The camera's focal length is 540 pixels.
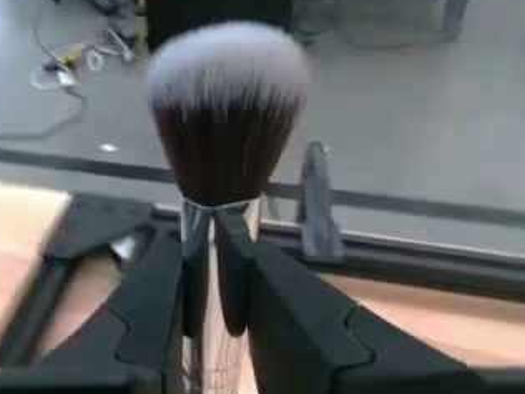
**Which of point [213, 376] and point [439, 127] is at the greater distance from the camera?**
Point [439, 127].

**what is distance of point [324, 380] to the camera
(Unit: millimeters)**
About 67 mm.

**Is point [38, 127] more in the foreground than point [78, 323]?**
Nope.

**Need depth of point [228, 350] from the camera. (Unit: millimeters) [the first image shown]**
About 99 mm.

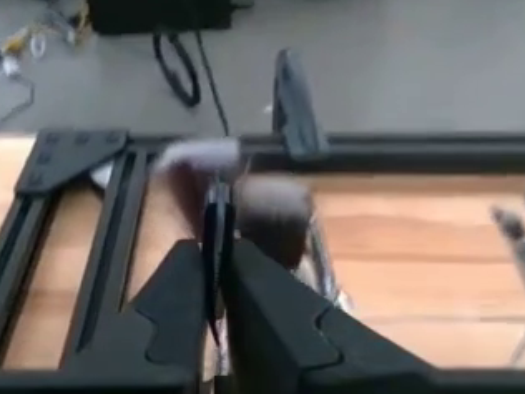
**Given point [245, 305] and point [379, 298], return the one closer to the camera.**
Point [245, 305].

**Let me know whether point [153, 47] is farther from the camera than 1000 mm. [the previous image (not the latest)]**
Yep.

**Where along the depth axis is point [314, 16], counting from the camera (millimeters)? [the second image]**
About 2448 mm.

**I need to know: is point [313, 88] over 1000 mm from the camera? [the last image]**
Yep.

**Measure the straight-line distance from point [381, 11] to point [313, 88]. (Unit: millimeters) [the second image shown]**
About 708 mm.

